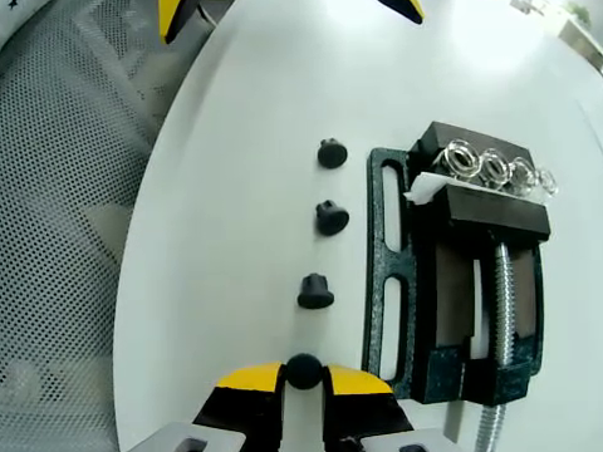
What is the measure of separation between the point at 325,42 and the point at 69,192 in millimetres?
262

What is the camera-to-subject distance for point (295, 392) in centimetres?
12.4

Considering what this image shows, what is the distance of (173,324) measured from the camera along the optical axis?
136 millimetres

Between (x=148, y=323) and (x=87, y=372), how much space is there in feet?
0.24

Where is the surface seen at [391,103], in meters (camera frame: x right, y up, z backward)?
(0.071, 0.098, -0.189)

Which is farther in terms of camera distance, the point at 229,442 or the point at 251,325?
the point at 251,325

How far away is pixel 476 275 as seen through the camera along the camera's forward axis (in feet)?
0.41

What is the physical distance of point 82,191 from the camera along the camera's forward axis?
0.496ft

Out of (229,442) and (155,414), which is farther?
(155,414)

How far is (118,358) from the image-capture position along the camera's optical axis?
0.417ft

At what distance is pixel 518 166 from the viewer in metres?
0.11

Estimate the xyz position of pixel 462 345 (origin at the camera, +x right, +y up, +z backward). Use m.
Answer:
(0.082, -0.060, -0.108)

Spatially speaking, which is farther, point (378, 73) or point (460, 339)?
point (378, 73)

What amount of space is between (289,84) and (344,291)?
16.4 cm

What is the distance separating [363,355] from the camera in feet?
0.42

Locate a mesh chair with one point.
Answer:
[11,234]

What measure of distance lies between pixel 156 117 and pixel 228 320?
193 mm

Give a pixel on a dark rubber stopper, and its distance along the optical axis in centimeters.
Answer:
(302, 372), 11.5 centimeters

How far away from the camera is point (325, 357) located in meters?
0.13
